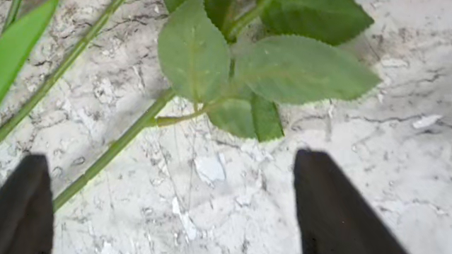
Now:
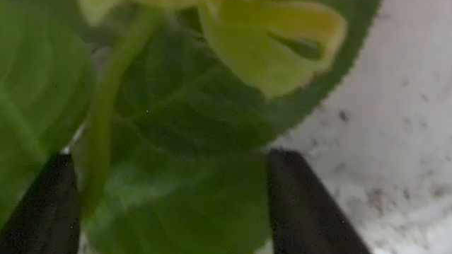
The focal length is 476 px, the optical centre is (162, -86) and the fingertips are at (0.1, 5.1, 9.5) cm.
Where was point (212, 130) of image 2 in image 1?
out of view
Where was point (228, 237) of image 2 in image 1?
[330, 31]
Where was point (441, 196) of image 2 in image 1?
[434, 36]
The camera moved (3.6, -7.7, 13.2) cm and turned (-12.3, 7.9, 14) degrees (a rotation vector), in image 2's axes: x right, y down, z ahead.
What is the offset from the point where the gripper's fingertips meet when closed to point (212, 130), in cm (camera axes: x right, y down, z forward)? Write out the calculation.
Same point in image 1: out of view, so can't triangulate
Depth: about 9.7 cm
Right of the camera: about 1.0 cm
Down from the camera: about 4.1 cm
Offset = (right, down, depth) - fingertips = (1.0, 4.1, 9.7) - (0.1, 5.1, 9.5) = (0.9, -1.0, 0.2) cm
Is that point where the fingertips would close? maybe
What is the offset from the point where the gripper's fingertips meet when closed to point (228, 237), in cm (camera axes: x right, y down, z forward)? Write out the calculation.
Same point in image 1: (330, 31)
Lens distortion: small
With the camera's turn undone = (330, 31) rotated by (12.3, -7.9, -14) degrees = (267, -109)
Disparity in y = -109 - 237 = -346 px
Pixels from centre = -109 - (-86) = -23 px
Depth = (focal length * move down - pixels from centre * move ahead) / disparity = (476 * (-7.7) - (-23) * 13.2) / (-346) = (-3665.2 - (-303.6)) / (-346) = -3361.6 / (-346) = 9.7 cm
Right of the camera: about 1.3 cm
Down from the camera: about 6.2 cm
Offset = (right, down, depth) - fingertips = (1.3, 6.2, 9.7) - (0.1, 5.1, 9.5) = (1.2, 1.1, 0.2) cm
Is that point where the fingertips would close? maybe
